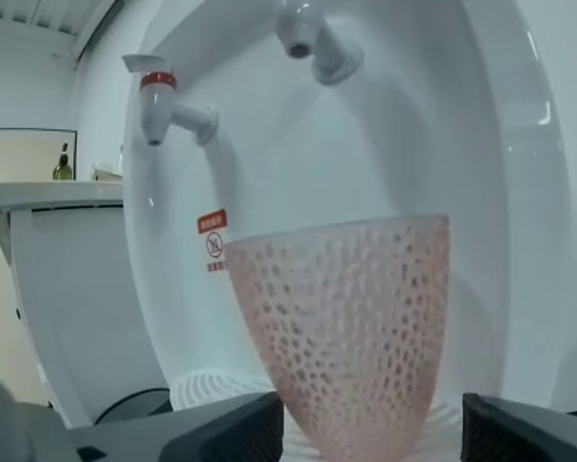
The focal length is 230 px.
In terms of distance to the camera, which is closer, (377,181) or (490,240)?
(490,240)

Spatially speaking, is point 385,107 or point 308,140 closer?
point 385,107

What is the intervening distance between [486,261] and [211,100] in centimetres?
22.0

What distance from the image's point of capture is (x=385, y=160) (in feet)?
0.36

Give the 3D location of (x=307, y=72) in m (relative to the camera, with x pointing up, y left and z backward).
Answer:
(0.098, -0.006, -0.135)

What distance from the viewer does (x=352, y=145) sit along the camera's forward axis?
0.391 feet

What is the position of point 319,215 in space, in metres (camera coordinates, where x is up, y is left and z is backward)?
(0.009, -0.017, -0.130)

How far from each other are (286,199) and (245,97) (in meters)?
0.08

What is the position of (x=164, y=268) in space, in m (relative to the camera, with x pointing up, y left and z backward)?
(-0.032, 0.122, -0.222)

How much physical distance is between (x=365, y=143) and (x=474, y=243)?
2.98 inches

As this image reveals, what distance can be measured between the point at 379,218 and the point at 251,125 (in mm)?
107

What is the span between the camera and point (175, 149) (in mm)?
207

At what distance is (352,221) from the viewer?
0.12 metres

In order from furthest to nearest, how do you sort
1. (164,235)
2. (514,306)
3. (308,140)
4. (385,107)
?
(164,235) → (308,140) → (385,107) → (514,306)

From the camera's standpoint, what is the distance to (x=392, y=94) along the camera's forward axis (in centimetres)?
10.7

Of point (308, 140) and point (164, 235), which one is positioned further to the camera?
point (164, 235)

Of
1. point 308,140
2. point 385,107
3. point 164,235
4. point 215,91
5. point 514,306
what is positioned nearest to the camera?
point 514,306

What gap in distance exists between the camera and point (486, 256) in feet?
0.27

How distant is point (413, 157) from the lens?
0.332 ft

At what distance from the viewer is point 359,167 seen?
11.7 cm

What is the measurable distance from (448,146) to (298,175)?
8.3cm

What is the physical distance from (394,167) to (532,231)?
7.6 centimetres

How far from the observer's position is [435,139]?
0.312 feet
